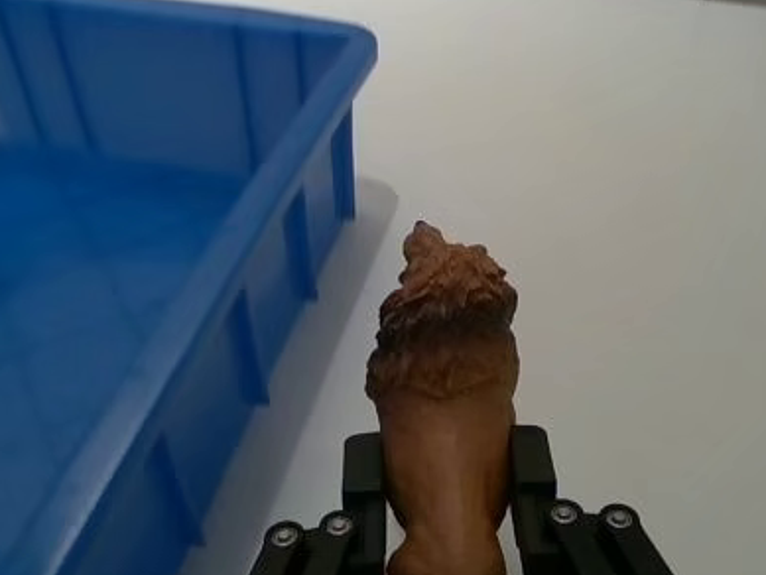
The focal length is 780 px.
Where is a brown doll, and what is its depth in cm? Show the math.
Location: (446, 357)
Edge pixels: (379, 417), (513, 424)
Size in pixels = sqrt((513 - 379)^2 + (424 - 417)^2) = 134 px
Real size: about 2.9 cm
Distance = focal length * real size / size in pixels = 780 * 2.9 / 134 = 16.9 cm
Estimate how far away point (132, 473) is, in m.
0.145
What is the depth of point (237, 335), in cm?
20.5
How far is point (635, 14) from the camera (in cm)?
43.0
